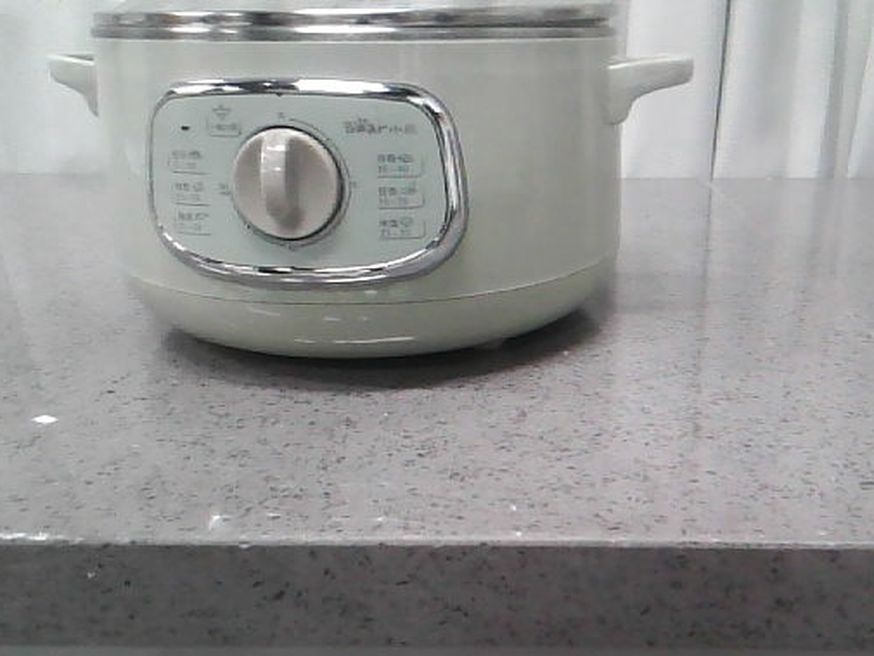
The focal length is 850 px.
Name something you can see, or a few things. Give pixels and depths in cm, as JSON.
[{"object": "white pleated curtain", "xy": [776, 89], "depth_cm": 81.1}, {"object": "pale green electric cooking pot", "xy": [279, 198], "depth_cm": 29.6}]
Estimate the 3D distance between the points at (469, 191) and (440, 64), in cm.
4.6
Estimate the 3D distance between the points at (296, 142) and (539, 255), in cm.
10.6
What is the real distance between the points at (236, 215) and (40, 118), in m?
0.66
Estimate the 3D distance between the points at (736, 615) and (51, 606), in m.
0.21
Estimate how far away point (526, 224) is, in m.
0.35
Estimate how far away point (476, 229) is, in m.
0.33
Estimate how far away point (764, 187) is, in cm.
83.8
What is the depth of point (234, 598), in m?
0.26
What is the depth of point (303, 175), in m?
0.30
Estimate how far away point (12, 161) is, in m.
0.84
